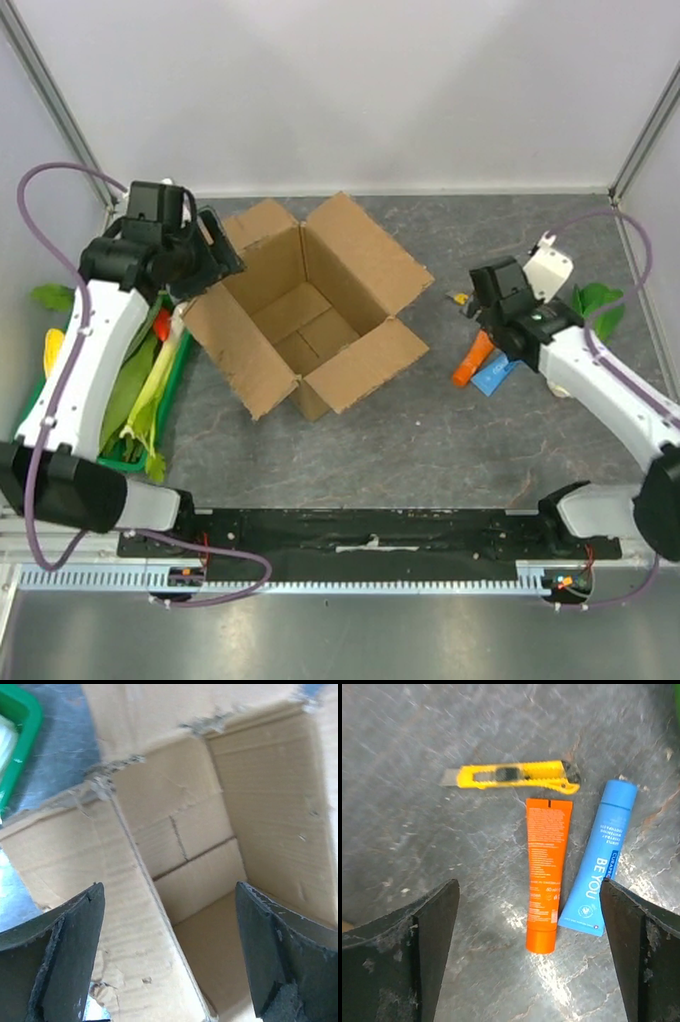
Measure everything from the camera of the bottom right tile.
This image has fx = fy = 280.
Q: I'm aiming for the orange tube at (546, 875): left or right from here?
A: Right!
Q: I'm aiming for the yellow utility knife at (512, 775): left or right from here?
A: Left!
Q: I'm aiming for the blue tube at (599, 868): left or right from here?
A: Right!
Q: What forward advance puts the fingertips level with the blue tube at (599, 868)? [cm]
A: Approximately 6.9 cm.
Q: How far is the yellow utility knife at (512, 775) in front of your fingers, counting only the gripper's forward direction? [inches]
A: About 6.4 in.
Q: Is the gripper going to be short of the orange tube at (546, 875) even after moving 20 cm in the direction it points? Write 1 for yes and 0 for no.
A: 0
